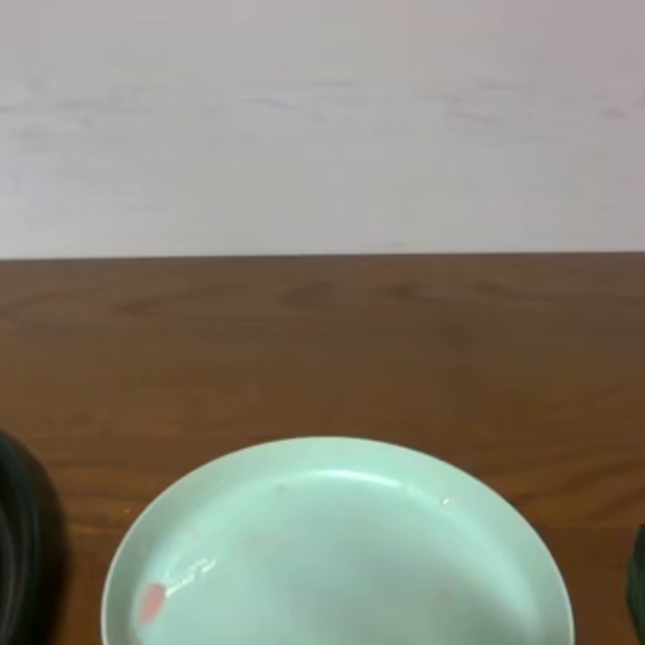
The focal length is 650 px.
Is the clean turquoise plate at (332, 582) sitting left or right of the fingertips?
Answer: right
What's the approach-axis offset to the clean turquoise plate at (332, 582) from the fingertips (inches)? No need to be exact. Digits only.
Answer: 6
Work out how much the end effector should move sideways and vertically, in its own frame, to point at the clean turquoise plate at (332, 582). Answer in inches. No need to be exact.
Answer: 1 right / 6 down
